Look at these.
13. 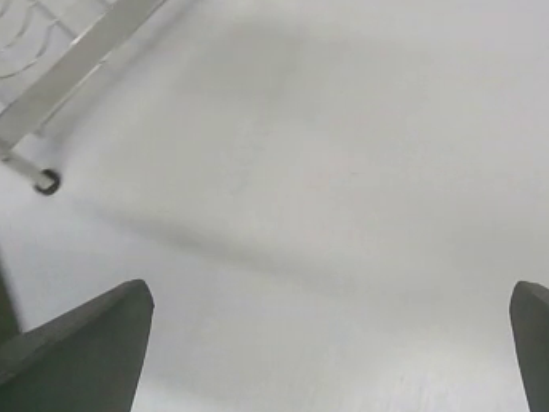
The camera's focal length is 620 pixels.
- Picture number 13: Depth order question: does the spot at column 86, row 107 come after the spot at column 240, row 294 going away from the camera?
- yes
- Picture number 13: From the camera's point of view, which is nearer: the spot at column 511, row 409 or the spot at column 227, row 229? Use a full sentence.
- Checking the spot at column 511, row 409 against the spot at column 227, row 229, the one with less depth is the spot at column 511, row 409.
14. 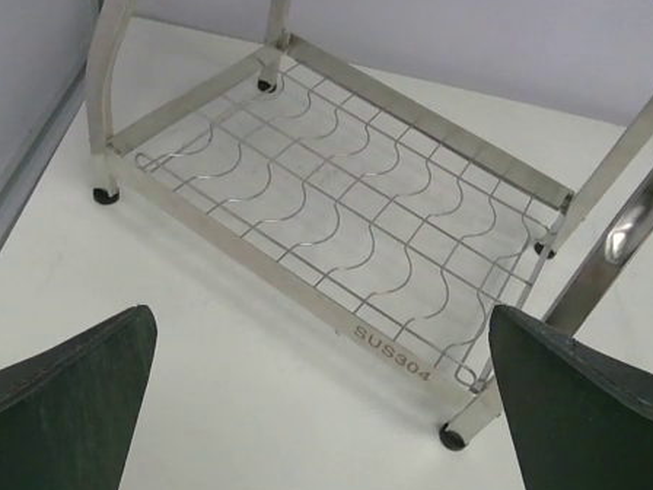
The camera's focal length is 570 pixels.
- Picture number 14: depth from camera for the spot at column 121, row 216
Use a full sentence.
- Looking through the camera, the spot at column 121, row 216 is about 529 millimetres away.
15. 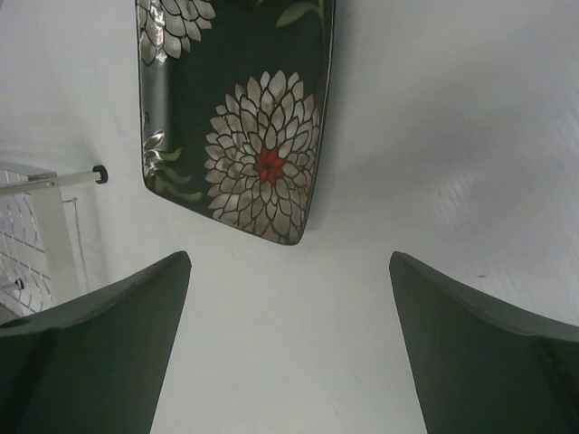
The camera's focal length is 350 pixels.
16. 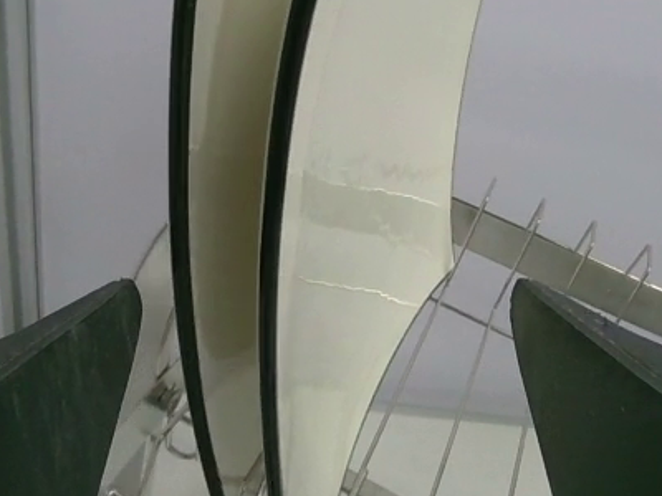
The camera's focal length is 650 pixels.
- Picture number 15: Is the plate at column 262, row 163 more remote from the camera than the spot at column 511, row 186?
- yes
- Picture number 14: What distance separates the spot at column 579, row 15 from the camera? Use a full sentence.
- Judging by eye, the spot at column 579, row 15 is 728 millimetres from the camera.
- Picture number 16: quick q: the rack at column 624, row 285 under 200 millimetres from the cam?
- no
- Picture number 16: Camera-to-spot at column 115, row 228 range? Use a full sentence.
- The image puts the spot at column 115, row 228 at a depth of 587 millimetres.
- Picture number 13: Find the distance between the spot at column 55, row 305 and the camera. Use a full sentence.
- Along the camera's viewing axis, the spot at column 55, row 305 is 519 millimetres out.
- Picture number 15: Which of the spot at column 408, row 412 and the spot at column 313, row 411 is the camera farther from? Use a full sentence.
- Comparing the spot at column 313, row 411 and the spot at column 408, row 412, the more distant object is the spot at column 313, row 411.
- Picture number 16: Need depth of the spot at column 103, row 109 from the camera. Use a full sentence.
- The image puts the spot at column 103, row 109 at a depth of 521 millimetres.
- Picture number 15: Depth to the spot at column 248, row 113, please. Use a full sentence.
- The z-distance from the camera to the spot at column 248, row 113 is 280 millimetres.
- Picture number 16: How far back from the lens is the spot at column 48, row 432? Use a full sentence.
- Judging by eye, the spot at column 48, row 432 is 104 millimetres from the camera.
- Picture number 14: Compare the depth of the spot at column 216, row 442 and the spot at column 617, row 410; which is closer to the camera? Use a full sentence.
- Comparing the spot at column 216, row 442 with the spot at column 617, row 410, the nearer to the camera is the spot at column 617, row 410.
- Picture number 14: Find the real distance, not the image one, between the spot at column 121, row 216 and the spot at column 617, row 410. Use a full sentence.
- The segment joining the spot at column 121, row 216 and the spot at column 617, row 410 has a length of 505 millimetres.
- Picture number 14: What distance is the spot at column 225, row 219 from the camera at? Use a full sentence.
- In camera coordinates, the spot at column 225, row 219 has a depth of 545 millimetres.
